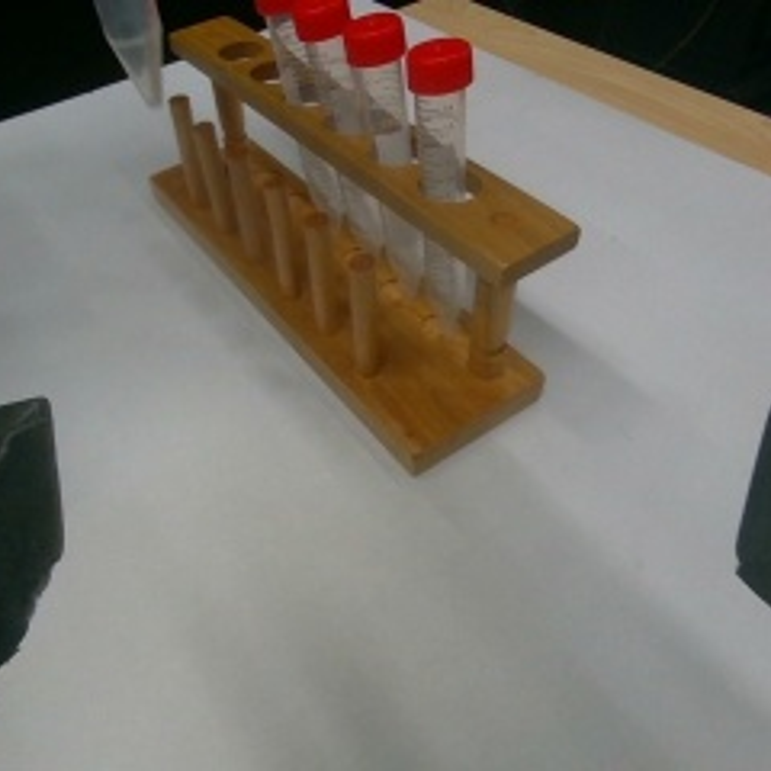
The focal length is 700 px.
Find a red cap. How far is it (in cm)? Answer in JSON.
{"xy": [438, 56], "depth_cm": 21.3}
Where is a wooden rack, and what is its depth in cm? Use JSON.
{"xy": [435, 380], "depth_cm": 28.1}
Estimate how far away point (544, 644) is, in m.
0.22
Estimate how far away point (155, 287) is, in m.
0.35
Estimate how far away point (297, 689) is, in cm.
21.9
